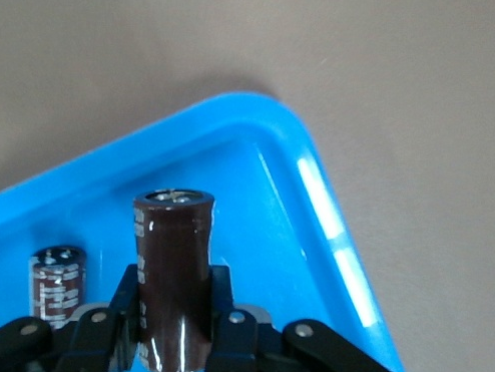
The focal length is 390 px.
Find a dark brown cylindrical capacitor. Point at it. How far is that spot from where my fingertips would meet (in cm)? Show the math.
Where the fingertips would meet: pixel (177, 301), depth ≈ 16.4 cm
Dark brown cylindrical capacitor: pixel (172, 226), depth ≈ 12.9 cm
Ahead = object depth - fingertip depth = 12.9 - 16.4 = -3.5 cm
Right of the fingertips ≈ 0.1 cm
Down from the fingertips ≈ -3.9 cm
Distance = √(ahead² + right² + down²) = √((-3.5)² + 0.1² + (-3.9)²) = 5.2 cm
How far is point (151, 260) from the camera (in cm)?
13.1
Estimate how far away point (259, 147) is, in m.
0.199
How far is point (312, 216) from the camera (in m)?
0.181
